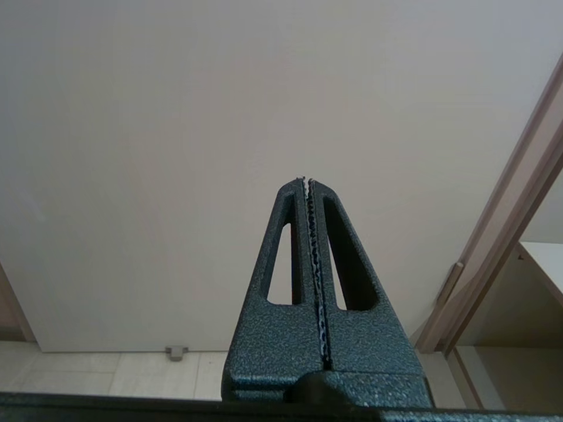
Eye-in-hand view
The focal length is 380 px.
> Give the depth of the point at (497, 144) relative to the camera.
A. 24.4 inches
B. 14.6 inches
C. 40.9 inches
A.
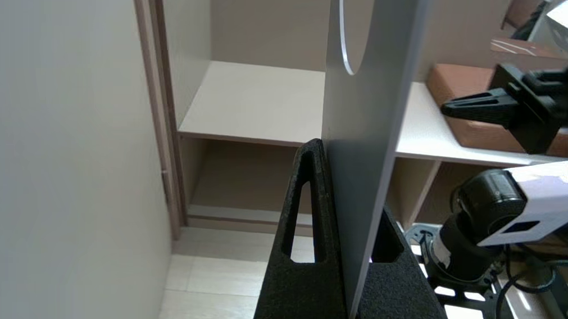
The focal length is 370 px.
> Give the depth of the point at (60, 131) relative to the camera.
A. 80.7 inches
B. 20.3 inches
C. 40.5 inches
B.
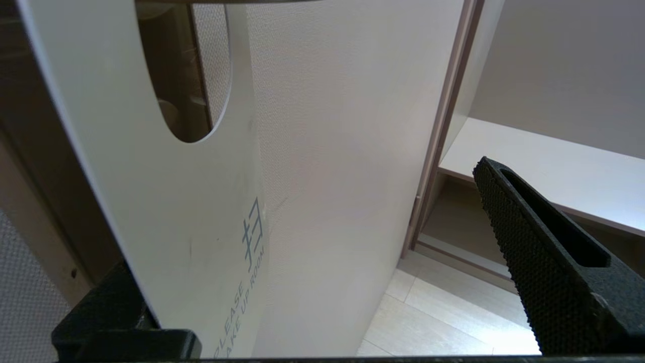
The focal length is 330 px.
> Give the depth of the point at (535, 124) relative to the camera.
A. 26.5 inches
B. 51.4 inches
B.
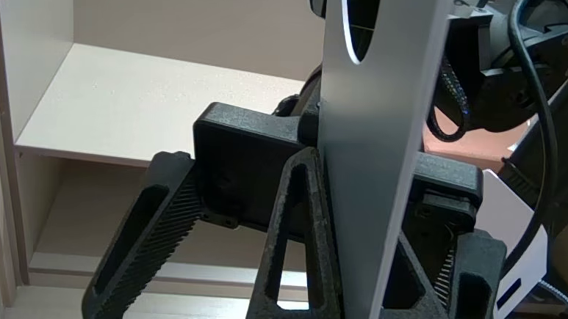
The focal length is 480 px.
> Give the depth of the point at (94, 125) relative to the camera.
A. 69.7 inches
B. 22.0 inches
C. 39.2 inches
C.
